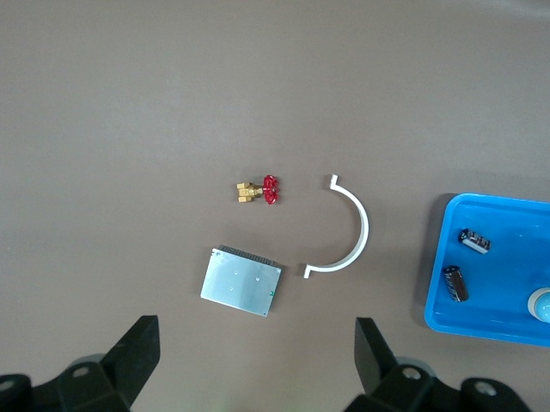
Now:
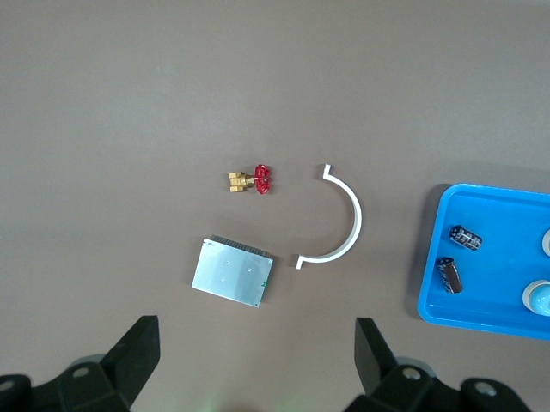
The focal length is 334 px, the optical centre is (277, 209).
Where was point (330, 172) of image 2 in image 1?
[337, 183]
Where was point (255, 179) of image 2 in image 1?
[264, 190]
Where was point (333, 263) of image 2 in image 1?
[341, 272]
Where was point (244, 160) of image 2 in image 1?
[252, 170]
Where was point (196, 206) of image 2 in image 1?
[204, 216]
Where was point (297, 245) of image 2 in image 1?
[305, 255]
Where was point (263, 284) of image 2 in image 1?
[271, 293]
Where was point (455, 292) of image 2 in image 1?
[462, 300]
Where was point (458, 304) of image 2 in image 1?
[464, 312]
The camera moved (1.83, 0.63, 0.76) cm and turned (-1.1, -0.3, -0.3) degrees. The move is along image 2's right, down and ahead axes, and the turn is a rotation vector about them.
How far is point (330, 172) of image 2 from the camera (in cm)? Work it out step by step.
Match in image 1: (337, 183)
Lens distortion: small
Without the rotation = (337, 183) rotated by (1.1, 0.3, 0.3) degrees = (339, 177)
Shift in x = 339 - 330 = 9 px, too small to triangulate
Depth by eye ≈ 60.7 cm
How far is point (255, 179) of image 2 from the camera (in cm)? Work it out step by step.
Match in image 1: (264, 190)
Lens distortion: small
Without the rotation = (264, 190) rotated by (1.1, 0.3, 0.3) degrees = (266, 183)
Shift in x = 266 - 255 = 11 px
Pixels from centre = 266 - 277 = -11 px
Depth = (focal length · move right - pixels from centre · move ahead) / shift = (334 · 1.83 - (-11) · 0.76) / 11 = (611.22 - (-8.36)) / 11 = 619.58 / 11 = 56.3 cm
